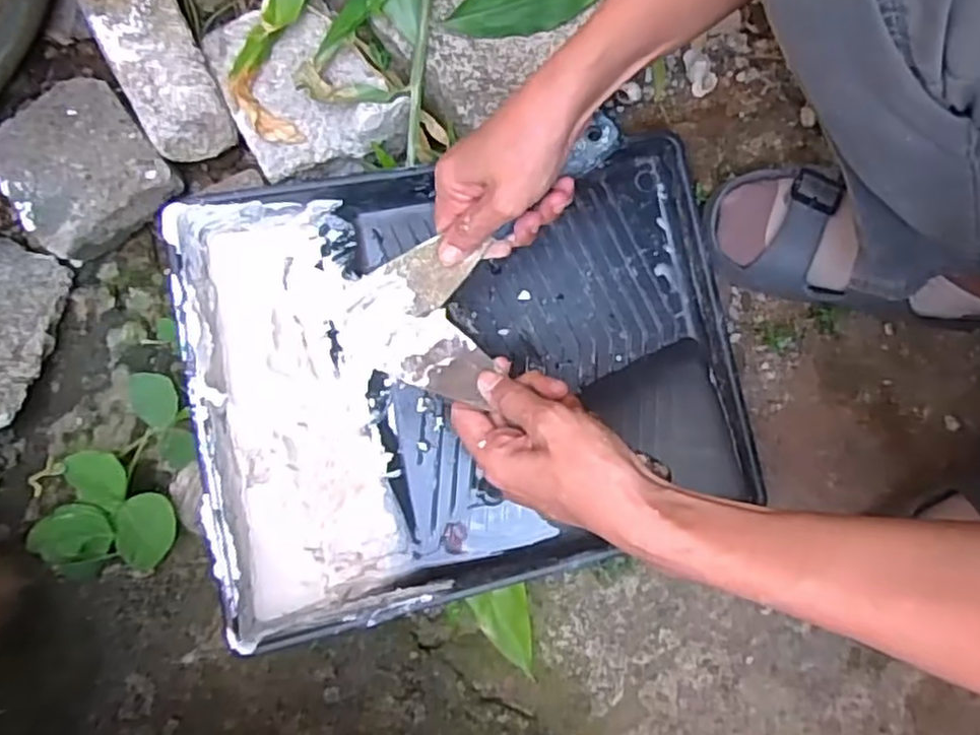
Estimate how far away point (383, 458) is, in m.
0.435
